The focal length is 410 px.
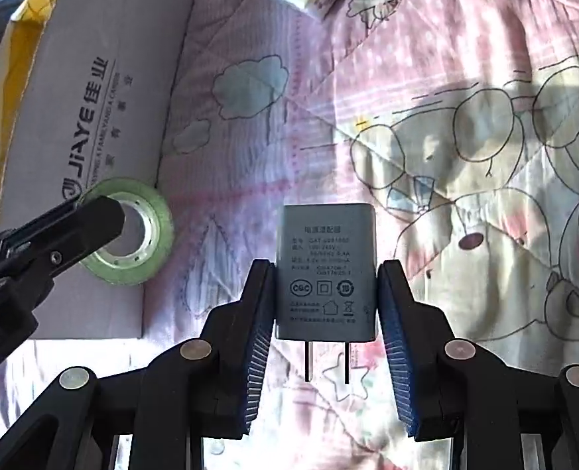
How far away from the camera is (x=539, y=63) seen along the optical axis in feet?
0.51

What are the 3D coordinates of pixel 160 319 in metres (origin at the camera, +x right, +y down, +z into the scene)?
(-0.097, 0.066, 0.295)

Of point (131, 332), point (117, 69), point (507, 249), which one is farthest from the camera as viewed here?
point (131, 332)

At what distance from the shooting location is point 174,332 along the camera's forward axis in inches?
11.17

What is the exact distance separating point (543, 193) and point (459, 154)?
0.04 meters

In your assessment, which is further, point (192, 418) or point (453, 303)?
point (453, 303)

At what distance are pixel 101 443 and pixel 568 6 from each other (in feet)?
0.81

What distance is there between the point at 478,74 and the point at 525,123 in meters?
0.04

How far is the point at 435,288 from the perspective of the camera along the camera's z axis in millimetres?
181

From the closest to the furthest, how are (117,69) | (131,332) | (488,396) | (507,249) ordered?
(488,396)
(507,249)
(117,69)
(131,332)

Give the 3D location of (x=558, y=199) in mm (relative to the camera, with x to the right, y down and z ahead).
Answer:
(116, -11, 149)

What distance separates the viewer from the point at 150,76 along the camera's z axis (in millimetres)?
292

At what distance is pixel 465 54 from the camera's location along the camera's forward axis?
17.7 cm

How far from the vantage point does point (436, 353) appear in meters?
0.08

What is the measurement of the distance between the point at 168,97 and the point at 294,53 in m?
0.12

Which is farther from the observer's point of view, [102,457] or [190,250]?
[190,250]

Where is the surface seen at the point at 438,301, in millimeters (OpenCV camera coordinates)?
(68, 33, 178)

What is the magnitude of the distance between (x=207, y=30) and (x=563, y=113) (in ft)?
0.89

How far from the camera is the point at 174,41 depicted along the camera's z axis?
30.9 centimetres

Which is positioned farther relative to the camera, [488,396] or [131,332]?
[131,332]

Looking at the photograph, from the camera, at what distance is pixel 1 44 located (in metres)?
0.35

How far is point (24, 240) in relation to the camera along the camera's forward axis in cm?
13.5

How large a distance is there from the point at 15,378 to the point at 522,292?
2.207 feet
